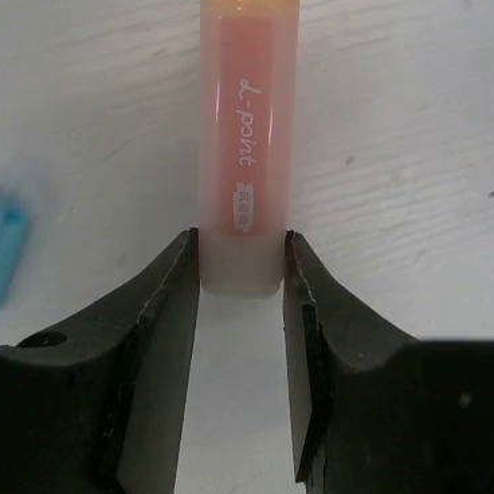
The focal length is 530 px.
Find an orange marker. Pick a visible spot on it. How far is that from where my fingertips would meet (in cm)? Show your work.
Where the fingertips would meet: pixel (242, 246), depth ≈ 14.9 cm
Orange marker: pixel (251, 2), depth ≈ 11.8 cm
Ahead = object depth − fingertip depth = 11.8 − 14.9 = -3.1 cm
Right of the fingertips ≈ 0.3 cm
Down from the fingertips ≈ -5.8 cm
Straight-line distance = √(ahead² + right² + down²) = √((-3.1)² + 0.3² + (-5.8)²) = 6.6 cm
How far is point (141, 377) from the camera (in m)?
0.072
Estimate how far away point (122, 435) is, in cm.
6.3
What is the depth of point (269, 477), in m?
0.196
